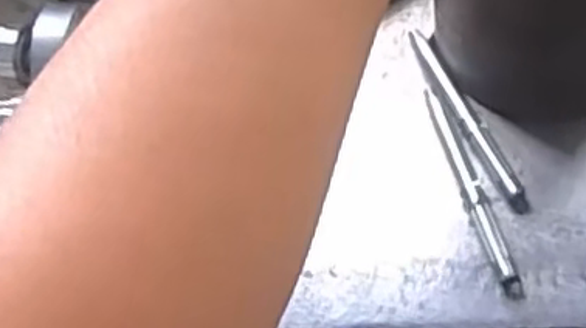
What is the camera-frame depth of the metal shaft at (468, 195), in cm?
55.2
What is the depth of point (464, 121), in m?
0.577
